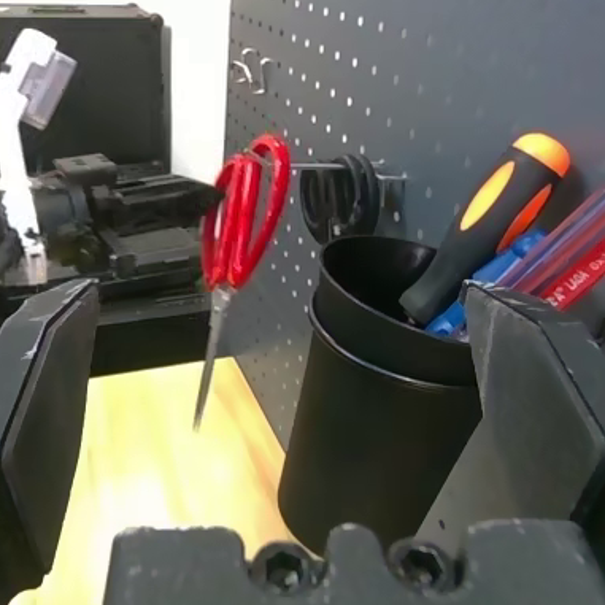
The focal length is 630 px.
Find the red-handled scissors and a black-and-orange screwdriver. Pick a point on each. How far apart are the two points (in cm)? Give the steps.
Red-handled scissors: pixel (231, 258), depth ~ 35.2 cm
Black-and-orange screwdriver: pixel (505, 204), depth ~ 23.7 cm
Offset across the image ~ 10.6 cm
Depth offset = 35.2 - 23.7 = 11.5 cm
Distance = sqrt(offset across the image**2 + depth offset**2) = sqrt(10.6**2 + 11.5**2) = 15.6 cm
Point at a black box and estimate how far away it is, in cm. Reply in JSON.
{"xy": [110, 115], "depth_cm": 145.9}
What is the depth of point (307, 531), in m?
0.259
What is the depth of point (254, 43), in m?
0.551
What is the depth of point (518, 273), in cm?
21.8
